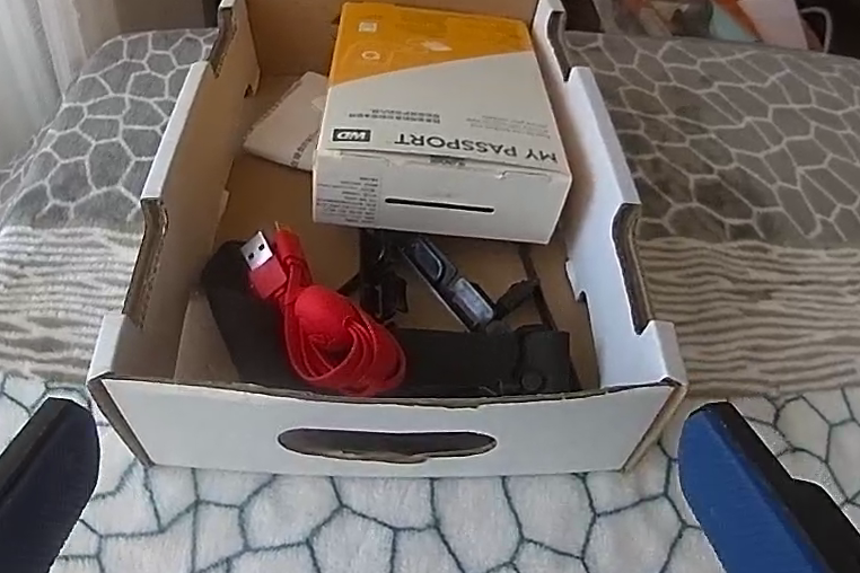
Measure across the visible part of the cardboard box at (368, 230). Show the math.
Actual size ≈ 18.4 cm
Edges: (145, 230), (630, 230)
Size in pixels = 630 − 145 = 485 px
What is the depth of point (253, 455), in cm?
22.4
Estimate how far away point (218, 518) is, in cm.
22.4
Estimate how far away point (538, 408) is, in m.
0.195
